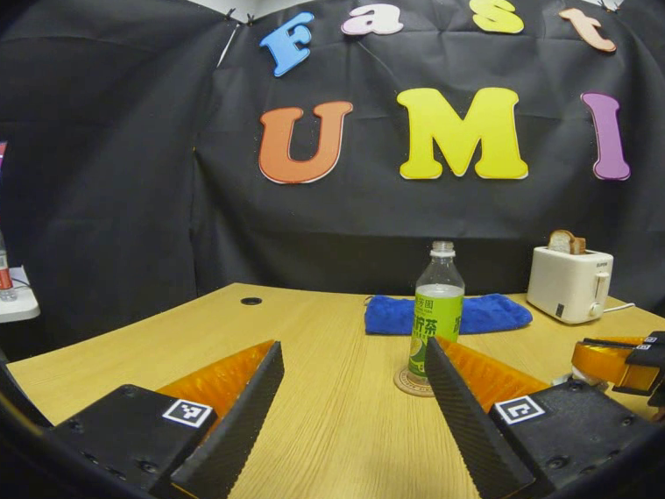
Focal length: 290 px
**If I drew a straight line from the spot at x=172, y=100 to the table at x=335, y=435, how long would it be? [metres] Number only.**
1.061

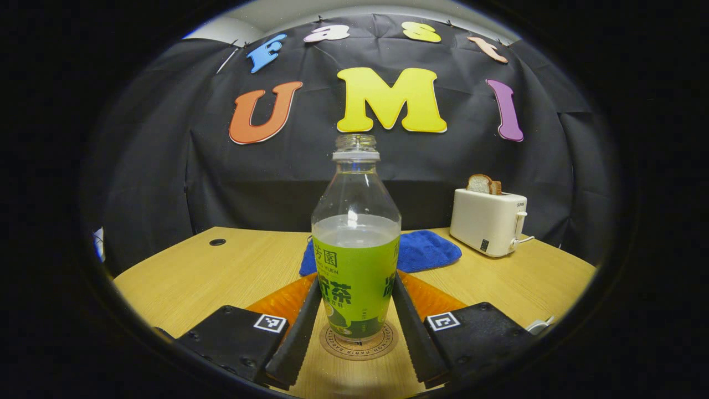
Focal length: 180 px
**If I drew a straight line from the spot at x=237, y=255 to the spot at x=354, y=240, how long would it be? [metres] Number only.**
0.371

